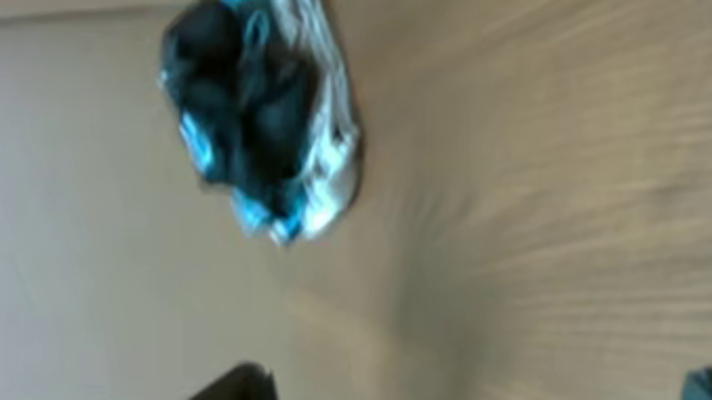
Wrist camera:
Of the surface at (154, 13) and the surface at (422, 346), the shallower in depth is the surface at (422, 346).
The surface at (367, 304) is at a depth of 67.8 cm.
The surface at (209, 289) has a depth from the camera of 105.8 cm.
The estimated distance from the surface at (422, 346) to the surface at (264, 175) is 21.0 cm.
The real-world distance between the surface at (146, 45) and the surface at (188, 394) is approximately 50.2 cm.
